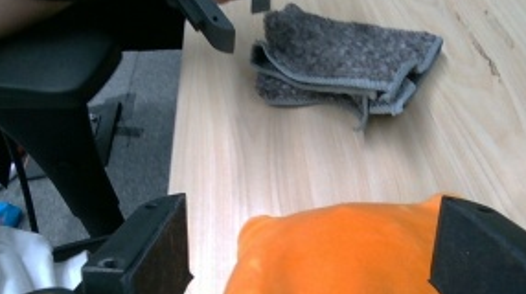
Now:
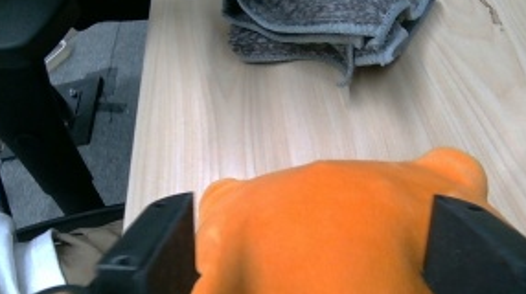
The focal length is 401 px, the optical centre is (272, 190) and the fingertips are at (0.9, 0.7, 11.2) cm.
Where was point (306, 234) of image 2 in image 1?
[334, 267]
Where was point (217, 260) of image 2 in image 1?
[261, 286]
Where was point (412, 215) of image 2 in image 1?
[419, 252]
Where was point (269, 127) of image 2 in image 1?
[292, 165]
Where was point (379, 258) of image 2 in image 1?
[392, 287]
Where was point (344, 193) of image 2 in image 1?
[365, 233]
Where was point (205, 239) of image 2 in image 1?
[247, 269]
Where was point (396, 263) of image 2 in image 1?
[406, 291]
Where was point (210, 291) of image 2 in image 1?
out of view
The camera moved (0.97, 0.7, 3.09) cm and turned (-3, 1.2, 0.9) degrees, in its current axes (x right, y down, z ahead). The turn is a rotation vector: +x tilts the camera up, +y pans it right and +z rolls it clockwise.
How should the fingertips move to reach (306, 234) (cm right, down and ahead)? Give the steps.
Same point in image 1: (334, 267)
Lens distortion: small
With the camera's turn undone = (334, 267) rotated by (3, -1.2, -0.9) degrees = (326, 244)
Disparity in x = 326 - 306 = 20 px
Pixels from centre = 326 - 272 = 54 px
Depth = (focal length · move right - pixels from centre · move ahead) / disparity = (401 · 0.97 - 54 · 3.09) / 20 = (388.97 - 166.86) / 20 = 222.11 / 20 = 11.1 cm
Right of the camera = (x - centre x) · depth / focal length = (306 - 272) · 11.1 / 401 = 0.9 cm
Down from the camera = (y - centre y) · depth / focal length = (234 - 190) · 11.1 / 401 = 1.2 cm
From the fingertips = (right, down, depth) - fingertips = (0.9, 1.2, 11.1) - (0.9, 0.7, 11.2) = (0.0, 0.5, -0.1) cm
Between the fingers? yes
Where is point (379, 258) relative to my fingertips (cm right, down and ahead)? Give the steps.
Same point in image 1: (392, 287)
Lens distortion: small
With the camera's turn undone = (392, 287) rotated by (3, -1.2, -0.9) degrees = (383, 263)
Disparity in y = 263 - 258 = 5 px, too small to triangulate
Estimated depth ≈ 9.8 cm
Right of the camera = (x - centre x) · depth / focal length = (379 - 272) · 9.8 / 401 = 2.6 cm
Down from the camera = (y - centre y) · depth / focal length = (258 - 190) · 9.8 / 401 = 1.7 cm
From the fingertips = (right, down, depth) - fingertips = (2.6, 1.7, 9.8) - (0.9, 0.7, 11.2) = (1.7, 1.0, -1.4) cm
Between the fingers? yes
